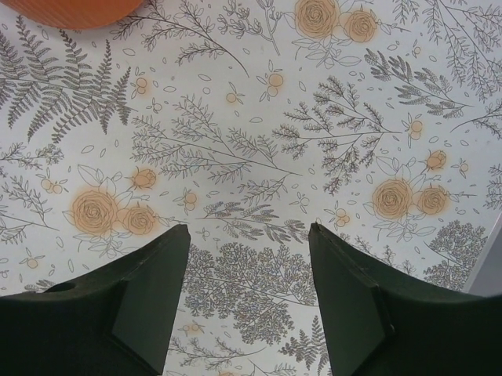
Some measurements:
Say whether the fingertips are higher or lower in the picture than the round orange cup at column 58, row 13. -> Lower
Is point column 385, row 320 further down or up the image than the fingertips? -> Down
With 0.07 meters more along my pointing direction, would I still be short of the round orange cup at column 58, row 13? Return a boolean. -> True
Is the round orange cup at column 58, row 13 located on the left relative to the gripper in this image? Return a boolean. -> True
